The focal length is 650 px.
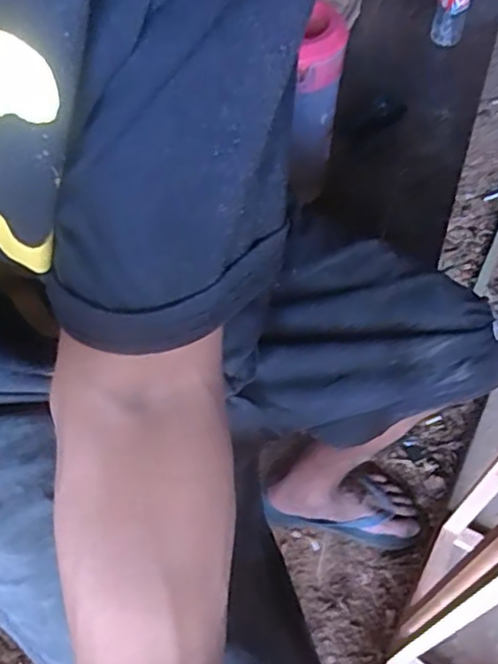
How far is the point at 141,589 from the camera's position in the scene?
26.5 centimetres

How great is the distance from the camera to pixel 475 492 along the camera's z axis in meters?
0.77

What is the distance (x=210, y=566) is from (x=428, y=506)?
2.656 feet

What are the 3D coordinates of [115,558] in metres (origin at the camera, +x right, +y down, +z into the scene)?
(-0.055, 0.093, 0.266)

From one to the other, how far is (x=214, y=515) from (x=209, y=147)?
0.15m

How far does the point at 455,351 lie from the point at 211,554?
0.40m

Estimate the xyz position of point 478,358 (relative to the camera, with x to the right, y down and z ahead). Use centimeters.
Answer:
(22.4, 2.6, 62.1)

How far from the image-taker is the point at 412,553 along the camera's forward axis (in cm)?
95.3

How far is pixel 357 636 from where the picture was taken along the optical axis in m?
0.90

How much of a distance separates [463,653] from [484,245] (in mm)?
831

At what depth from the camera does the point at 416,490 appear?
103.5 cm

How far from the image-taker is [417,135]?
1.02 m

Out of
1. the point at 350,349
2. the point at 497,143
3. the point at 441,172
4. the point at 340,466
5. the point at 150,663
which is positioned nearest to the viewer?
the point at 150,663

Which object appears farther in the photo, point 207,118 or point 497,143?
point 497,143

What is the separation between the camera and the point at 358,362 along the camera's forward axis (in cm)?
55.9

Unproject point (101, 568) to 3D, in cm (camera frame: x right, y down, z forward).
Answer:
(-6.1, 9.8, 26.7)

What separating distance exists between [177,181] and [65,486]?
0.444 feet

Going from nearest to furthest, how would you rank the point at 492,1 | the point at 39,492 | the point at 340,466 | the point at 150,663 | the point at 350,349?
1. the point at 150,663
2. the point at 39,492
3. the point at 350,349
4. the point at 340,466
5. the point at 492,1

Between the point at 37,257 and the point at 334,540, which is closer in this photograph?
the point at 37,257

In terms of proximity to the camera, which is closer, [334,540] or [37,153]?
[37,153]

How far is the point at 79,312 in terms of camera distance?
265 mm

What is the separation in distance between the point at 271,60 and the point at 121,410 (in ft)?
0.48

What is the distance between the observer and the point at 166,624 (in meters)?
0.27
